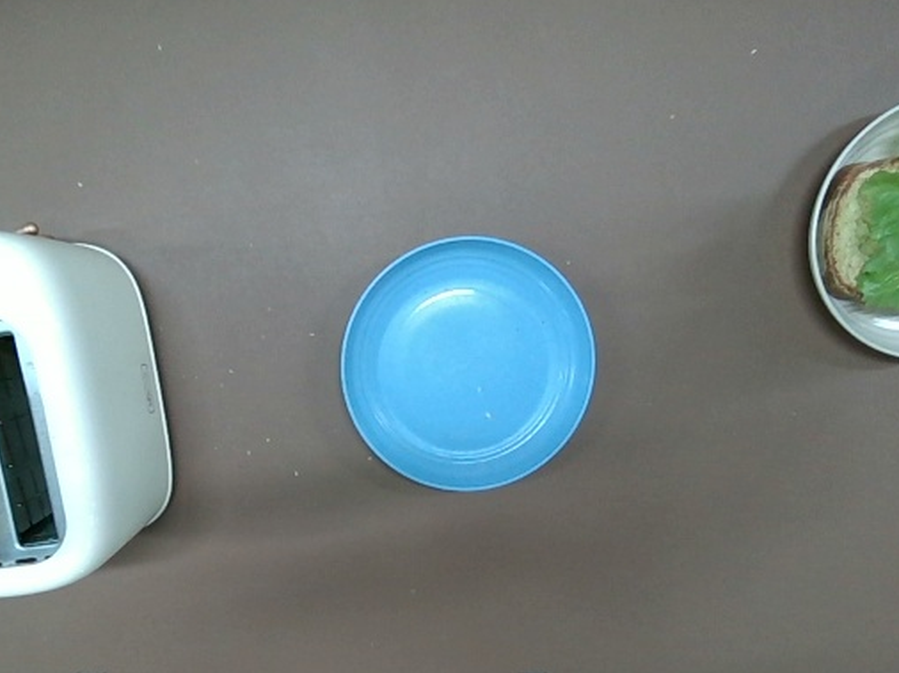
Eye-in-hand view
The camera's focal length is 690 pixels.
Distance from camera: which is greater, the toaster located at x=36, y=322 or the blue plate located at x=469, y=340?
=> It's the blue plate.
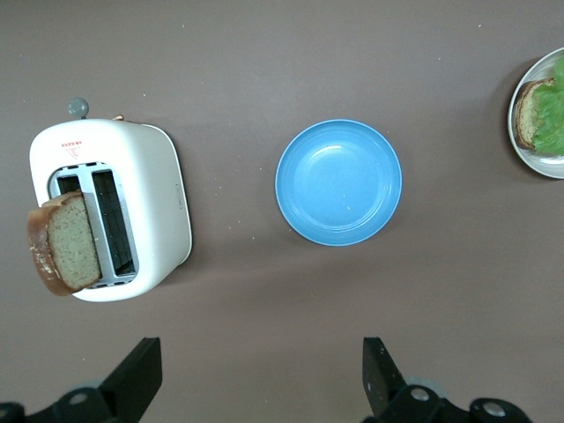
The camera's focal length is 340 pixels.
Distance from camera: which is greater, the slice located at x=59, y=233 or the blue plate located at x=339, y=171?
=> It's the blue plate.
